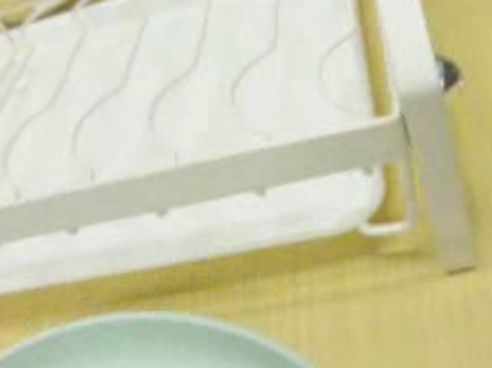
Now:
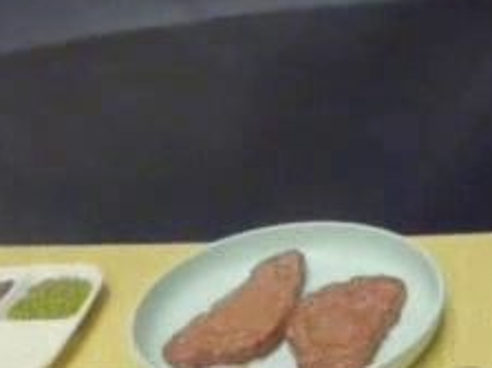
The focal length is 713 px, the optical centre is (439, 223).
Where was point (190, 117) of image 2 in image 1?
out of view
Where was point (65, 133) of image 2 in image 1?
out of view
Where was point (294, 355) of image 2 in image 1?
out of view
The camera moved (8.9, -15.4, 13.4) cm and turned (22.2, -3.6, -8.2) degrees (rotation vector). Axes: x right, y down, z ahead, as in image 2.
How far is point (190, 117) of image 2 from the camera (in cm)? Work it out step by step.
In image 1: out of view, so can't triangulate
Depth by eye ~ 61.6 cm
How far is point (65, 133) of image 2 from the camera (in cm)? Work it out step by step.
In image 1: out of view, so can't triangulate
Depth by eye ~ 61.8 cm
